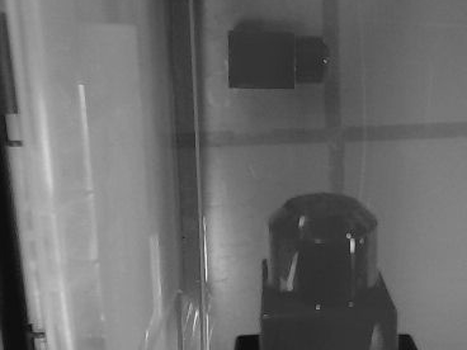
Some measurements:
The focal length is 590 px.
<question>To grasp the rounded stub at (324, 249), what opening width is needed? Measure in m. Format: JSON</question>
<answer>{"value_m": 0.025}</answer>
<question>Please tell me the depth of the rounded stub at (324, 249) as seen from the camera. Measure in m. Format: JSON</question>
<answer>{"value_m": 0.133}</answer>
